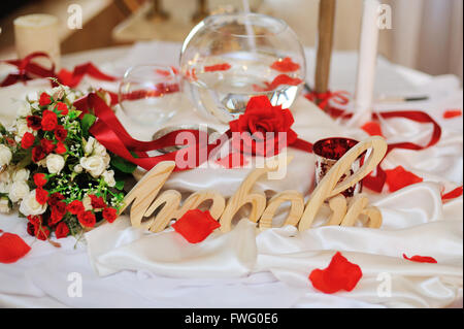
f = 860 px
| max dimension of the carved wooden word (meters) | 0.32 |
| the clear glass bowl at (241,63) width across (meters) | 0.19 |
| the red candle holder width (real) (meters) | 0.07 |
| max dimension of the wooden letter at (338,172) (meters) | 0.16 |
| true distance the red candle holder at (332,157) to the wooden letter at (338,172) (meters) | 0.06 |
